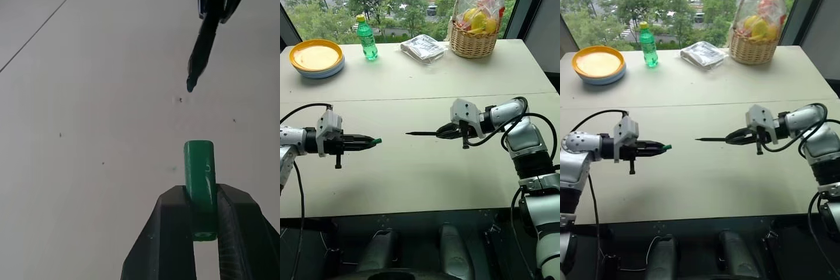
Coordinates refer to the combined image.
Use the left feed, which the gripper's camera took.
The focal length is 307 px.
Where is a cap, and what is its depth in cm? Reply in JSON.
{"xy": [199, 182], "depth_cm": 9.7}
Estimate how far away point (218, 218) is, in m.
0.09
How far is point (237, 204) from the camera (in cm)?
7.9
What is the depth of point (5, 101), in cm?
25.0
